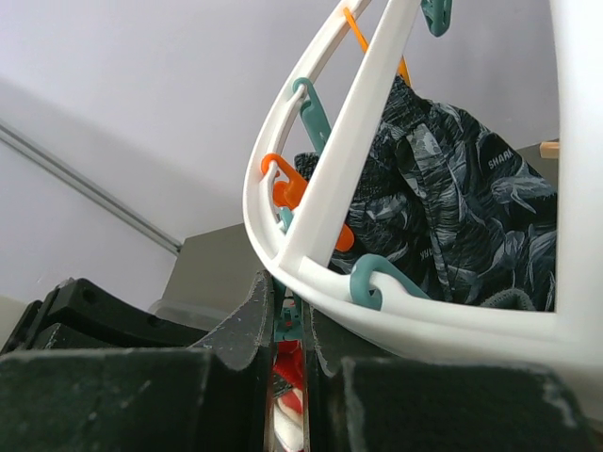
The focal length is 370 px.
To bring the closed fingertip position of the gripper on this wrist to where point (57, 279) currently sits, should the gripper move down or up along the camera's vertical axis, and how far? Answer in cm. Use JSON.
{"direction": "down", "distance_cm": 9.1}

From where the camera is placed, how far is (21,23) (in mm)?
569

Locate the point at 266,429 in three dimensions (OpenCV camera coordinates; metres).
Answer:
(-0.006, 0.034, 0.063)

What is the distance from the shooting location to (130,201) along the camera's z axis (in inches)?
37.02

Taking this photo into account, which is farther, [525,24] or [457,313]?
[525,24]

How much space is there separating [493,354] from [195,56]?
23.66 inches

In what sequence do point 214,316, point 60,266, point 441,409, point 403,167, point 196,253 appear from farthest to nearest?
point 196,253, point 60,266, point 214,316, point 403,167, point 441,409

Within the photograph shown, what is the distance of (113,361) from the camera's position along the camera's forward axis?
3.4 cm

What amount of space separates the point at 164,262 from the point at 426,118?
939mm

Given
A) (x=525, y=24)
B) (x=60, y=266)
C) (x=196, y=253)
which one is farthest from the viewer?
(x=196, y=253)

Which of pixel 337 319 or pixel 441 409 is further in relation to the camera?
pixel 337 319

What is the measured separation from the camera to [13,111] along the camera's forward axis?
732mm

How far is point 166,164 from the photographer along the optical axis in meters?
0.794

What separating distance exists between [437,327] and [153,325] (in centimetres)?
14.3

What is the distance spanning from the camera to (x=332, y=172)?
0.142 meters

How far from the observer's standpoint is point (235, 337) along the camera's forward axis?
84 mm

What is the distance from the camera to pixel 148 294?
0.991 meters

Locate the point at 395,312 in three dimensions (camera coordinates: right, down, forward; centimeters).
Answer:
(2.6, 2.3, 10.2)

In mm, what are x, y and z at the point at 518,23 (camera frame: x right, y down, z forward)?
(270, -256, 453)

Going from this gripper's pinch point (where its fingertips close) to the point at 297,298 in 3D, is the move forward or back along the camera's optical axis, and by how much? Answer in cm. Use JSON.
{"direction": "back", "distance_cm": 3.5}

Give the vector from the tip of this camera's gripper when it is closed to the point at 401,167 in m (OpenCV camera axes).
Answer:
(0.078, -0.066, 0.123)

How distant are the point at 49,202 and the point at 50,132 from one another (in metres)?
0.163

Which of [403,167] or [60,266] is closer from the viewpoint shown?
[403,167]

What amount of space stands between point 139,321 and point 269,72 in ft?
1.594

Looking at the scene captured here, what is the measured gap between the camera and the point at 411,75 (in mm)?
535

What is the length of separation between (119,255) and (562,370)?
101.1cm

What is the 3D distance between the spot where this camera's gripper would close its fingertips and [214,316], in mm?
546
